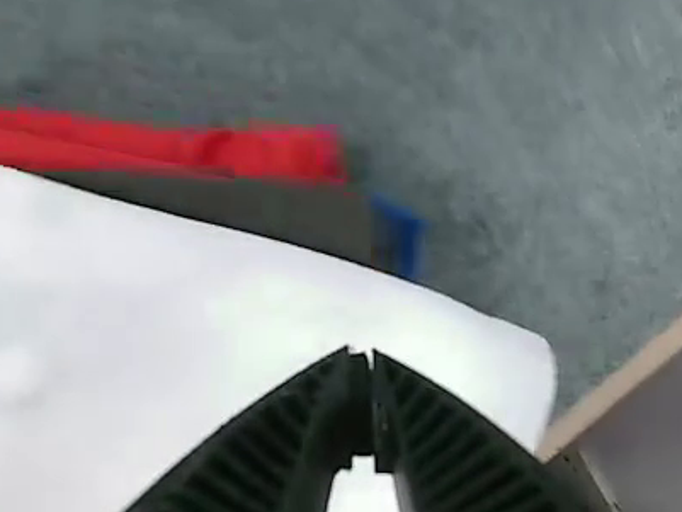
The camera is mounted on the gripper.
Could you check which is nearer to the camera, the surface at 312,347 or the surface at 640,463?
the surface at 312,347
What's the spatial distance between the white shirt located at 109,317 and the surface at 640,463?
I get 23.2 inches.
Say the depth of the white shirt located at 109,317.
Looks like 8.8 inches.
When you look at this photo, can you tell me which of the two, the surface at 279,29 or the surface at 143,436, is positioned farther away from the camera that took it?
The surface at 279,29 sits farther back.
